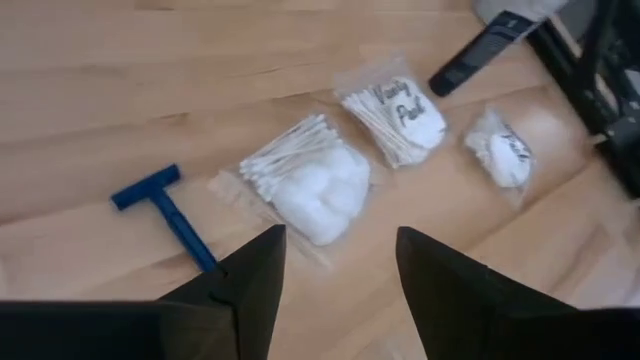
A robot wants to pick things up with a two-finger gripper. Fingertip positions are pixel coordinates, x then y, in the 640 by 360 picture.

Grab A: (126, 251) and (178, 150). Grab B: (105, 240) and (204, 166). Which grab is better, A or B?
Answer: B

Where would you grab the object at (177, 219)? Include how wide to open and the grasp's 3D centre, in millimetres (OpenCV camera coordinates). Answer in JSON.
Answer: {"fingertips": [[150, 238], [198, 210]], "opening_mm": 31, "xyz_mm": [-85, 25, 193]}

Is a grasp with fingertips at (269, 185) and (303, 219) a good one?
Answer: No

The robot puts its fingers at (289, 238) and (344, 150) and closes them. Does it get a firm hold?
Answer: Yes

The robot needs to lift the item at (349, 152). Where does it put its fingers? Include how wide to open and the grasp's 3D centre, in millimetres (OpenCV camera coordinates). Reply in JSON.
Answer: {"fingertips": [[261, 142], [349, 228]], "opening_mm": 90, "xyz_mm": [-8, 2, 237]}

